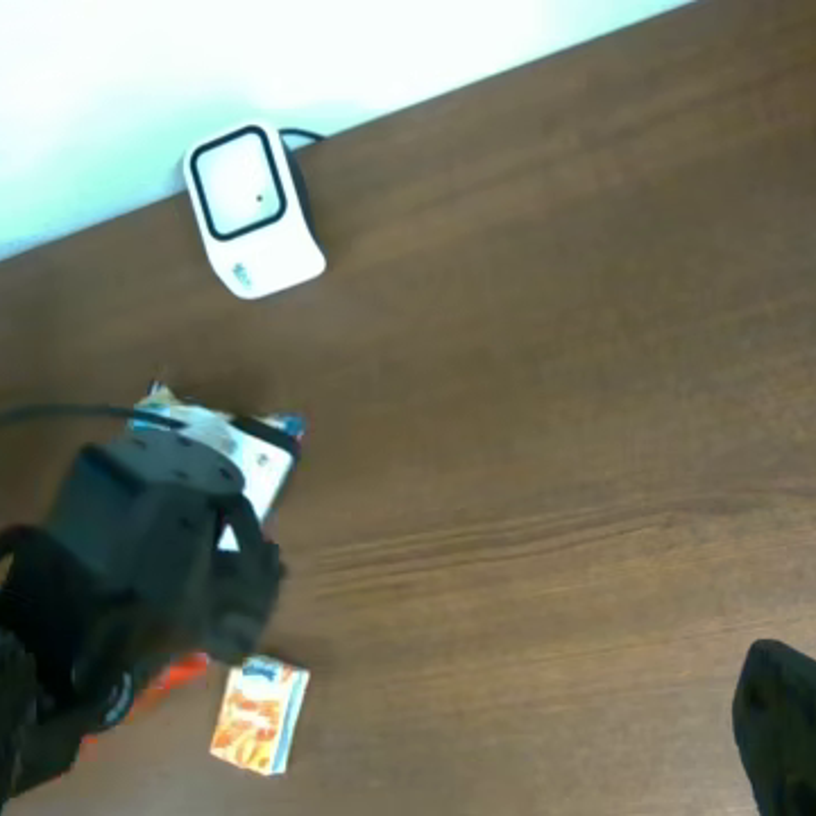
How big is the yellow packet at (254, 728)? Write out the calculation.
True size ≈ 7.8 cm
Opposite edges: (244, 767), (273, 659)
Apparent size = √((273 - 244)² + (767 - 659)²) = 112 px
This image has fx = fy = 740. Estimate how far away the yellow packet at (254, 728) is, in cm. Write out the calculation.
Depth = focal length · true size / apparent size = 740 · 7.8 / 112 = 51.5 cm
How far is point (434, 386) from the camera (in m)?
0.592
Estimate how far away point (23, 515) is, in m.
0.677
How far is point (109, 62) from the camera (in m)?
0.591
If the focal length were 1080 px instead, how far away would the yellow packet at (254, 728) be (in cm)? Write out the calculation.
Depth = focal length · true size / apparent size = 1080 · 7.8 / 112 = 75.2 cm
